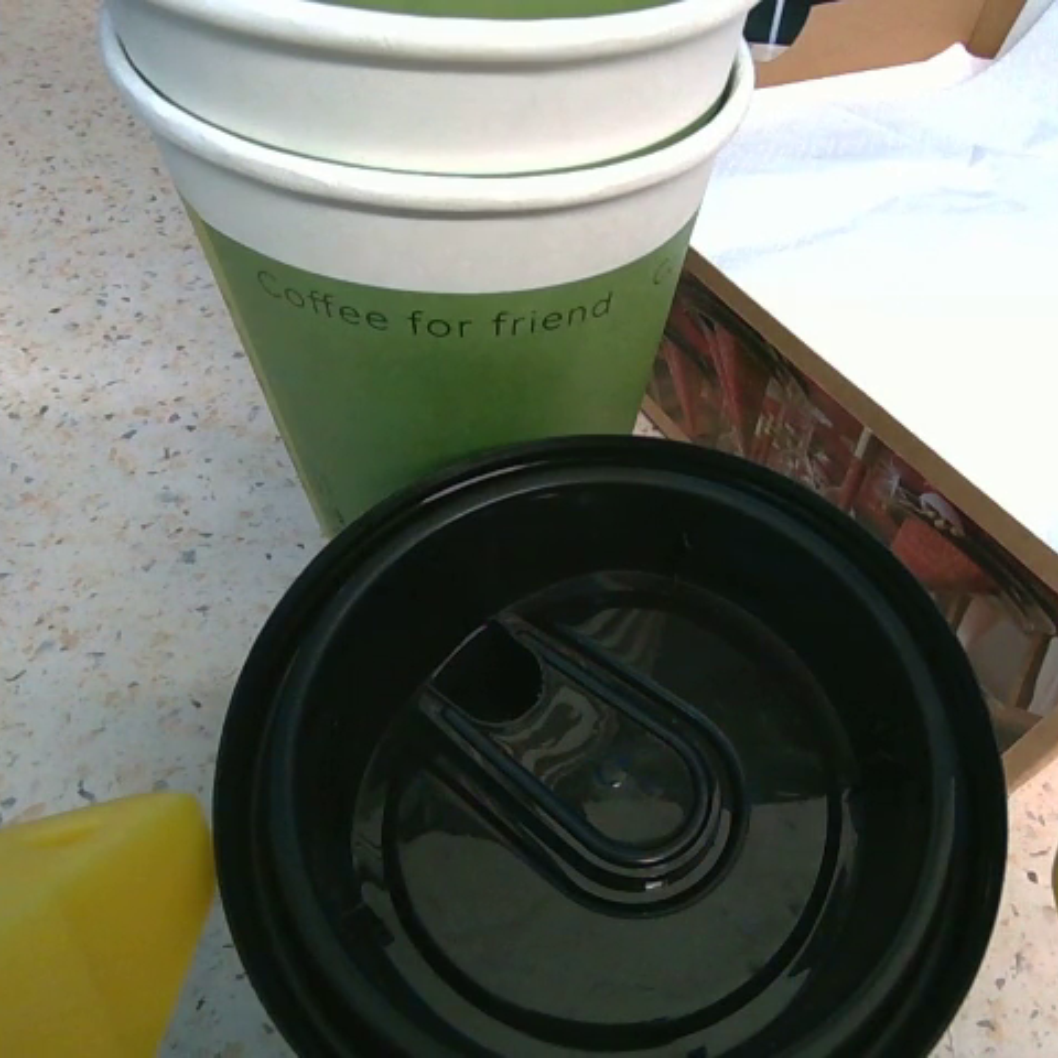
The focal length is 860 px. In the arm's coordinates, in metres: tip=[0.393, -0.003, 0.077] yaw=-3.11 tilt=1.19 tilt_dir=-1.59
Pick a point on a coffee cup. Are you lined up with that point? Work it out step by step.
Coffee cup: pixel (611, 761)
Spot straight below the gripper: (615, 892)
Error right in the picture ≈ 0.000 m
Error up in the picture ≈ 0.017 m
Picture right, in the arm's axes = (cos(yaw), sin(yaw)) = (cos(-3.11), sin(-3.11)) = (-1.000, -0.032)
Picture up, in the arm's axes = (-sin(yaw), cos(yaw)) = (0.032, -1.000)
Move = error right × picture right + error up × picture up = 0.000 × (-1.000, -0.032) + 0.017 × (0.032, -1.000) = (0.001, -0.017) m
Goal = tip + move = (0.393, -0.003) + (0.001, -0.017) = (0.394, -0.020) m
Distance to move = √(0.001² + (-0.017)²) = 0.017 m
Lined up (within 0.02 m)? 0.017 < 0.02, so yes
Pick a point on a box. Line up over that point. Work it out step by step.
Box: pixel (973, 287)
Spot straight below the gripper: (615, 892)
Error right in the picture ≈ 0.092 m
Error up in the picture ≈ 0.158 m
Picture right, in the arm's axes = (cos(yaw), sin(yaw)) = (cos(-3.11), sin(-3.11)) = (-1.000, -0.032)
Picture up, in the arm's axes = (-sin(yaw), cos(yaw)) = (0.032, -1.000)
Move = error right × picture right + error up × picture up = 0.092 × (-1.000, -0.032) + 0.158 × (0.032, -1.000) = (-0.087, -0.161) m
Goal = tip + move = (0.393, -0.003) + (-0.087, -0.161) = (0.306, -0.164) m
Distance to move = √((-0.087)² + (-0.161)²) = 0.183 m
Lined up before the move (within 0.02 m)? 0.183 ≥ 0.02, so no
